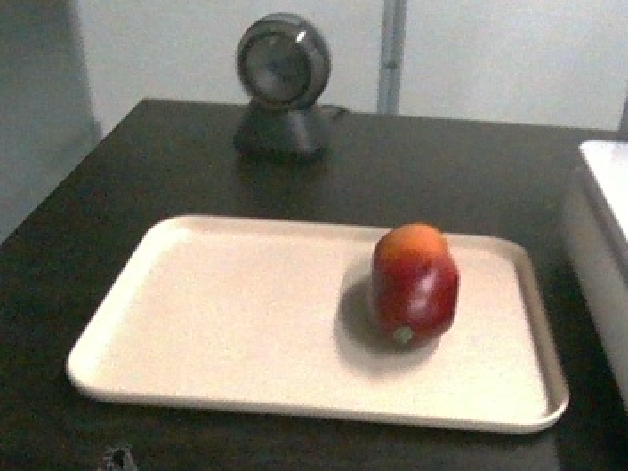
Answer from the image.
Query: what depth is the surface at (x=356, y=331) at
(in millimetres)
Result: 478 millimetres or so.
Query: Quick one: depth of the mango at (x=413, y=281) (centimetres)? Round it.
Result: The camera is 44 centimetres from the mango at (x=413, y=281).
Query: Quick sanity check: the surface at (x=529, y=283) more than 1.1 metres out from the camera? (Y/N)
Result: N
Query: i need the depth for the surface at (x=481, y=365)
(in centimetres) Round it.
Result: I'd estimate 45 centimetres.
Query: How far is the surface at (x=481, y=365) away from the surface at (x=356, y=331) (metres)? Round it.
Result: Around 0.09 metres, point to point.
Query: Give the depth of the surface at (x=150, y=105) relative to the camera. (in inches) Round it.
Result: Its depth is about 34 inches.
